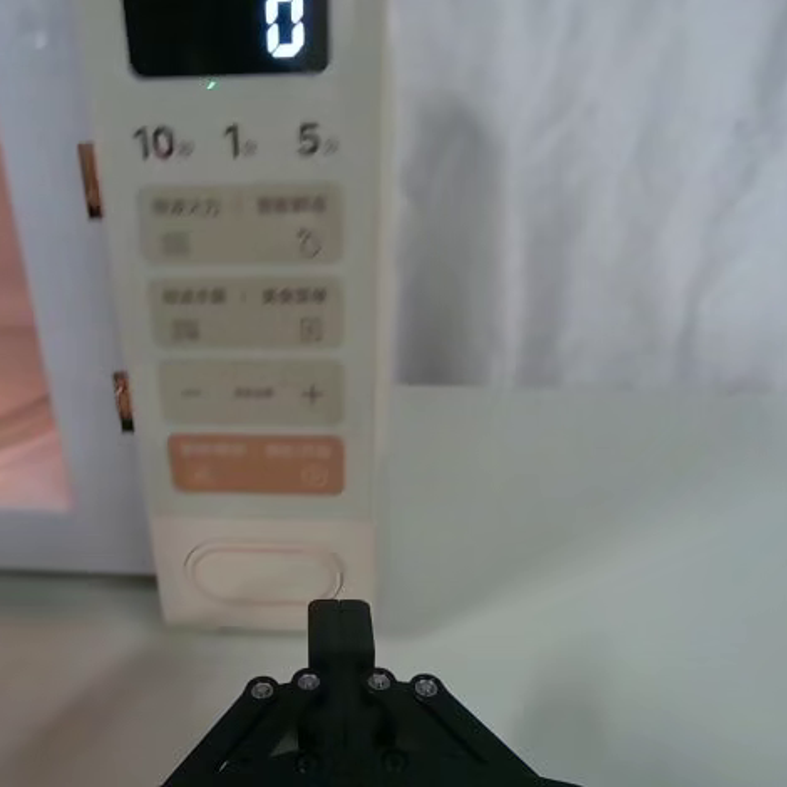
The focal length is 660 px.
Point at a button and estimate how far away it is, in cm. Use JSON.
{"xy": [233, 573], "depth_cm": 24.3}
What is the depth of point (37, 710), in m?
0.24
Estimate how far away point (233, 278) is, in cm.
19.5
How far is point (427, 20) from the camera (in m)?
0.46
